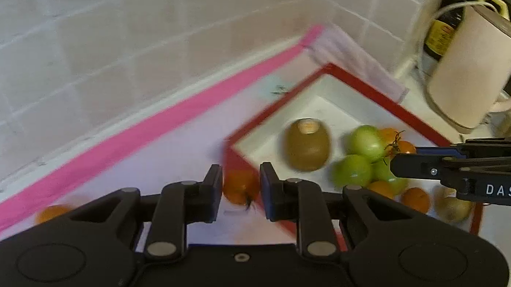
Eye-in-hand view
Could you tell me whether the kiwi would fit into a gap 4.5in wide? Yes
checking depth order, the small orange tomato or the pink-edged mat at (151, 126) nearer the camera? The small orange tomato
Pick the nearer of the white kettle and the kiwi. The kiwi
